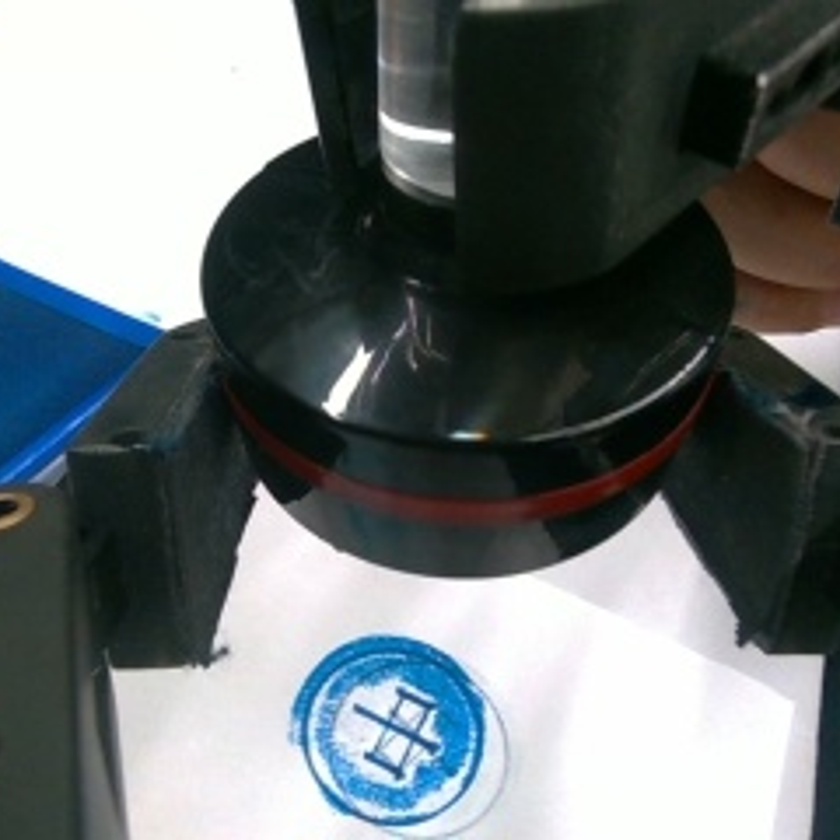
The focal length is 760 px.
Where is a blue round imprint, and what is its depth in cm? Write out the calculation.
Location: (400, 736)
Endpoints: (322, 790), (476, 687)
Apparent size = sqrt((476 - 322)^2 + (790 - 687)^2) = 185 px
Real size: about 4.1 cm
Distance = focal length * real size / apparent size = 760 * 4.1 / 185 = 16.8 cm
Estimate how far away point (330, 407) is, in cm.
6.6
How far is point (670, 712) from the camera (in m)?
0.178
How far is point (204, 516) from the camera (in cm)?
7.7
